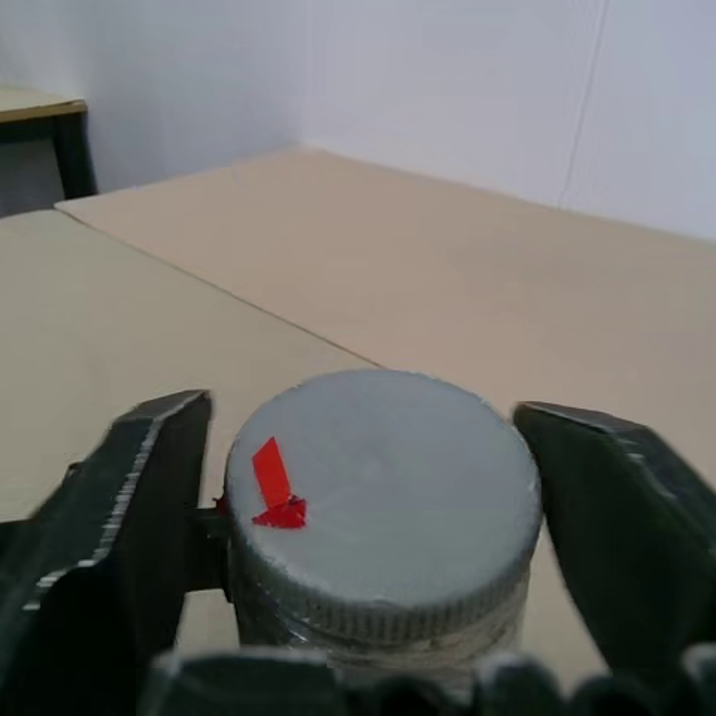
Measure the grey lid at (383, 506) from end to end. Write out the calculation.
Real span ≈ 4.2 cm
Edges: (230, 506), (539, 506)
Span in the image = 539 − 230 = 309 px
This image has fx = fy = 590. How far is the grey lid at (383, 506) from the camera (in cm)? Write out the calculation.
Distance = focal length × real span / span in the image = 590 × 4.2 / 309 = 8.0 cm
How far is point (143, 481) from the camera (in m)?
0.069
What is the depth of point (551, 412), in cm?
8.9
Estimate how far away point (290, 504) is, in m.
0.076
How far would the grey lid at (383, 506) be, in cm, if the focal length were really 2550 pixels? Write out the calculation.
Distance = focal length × real span / span in the image = 2550 × 4.2 / 309 = 34.7 cm
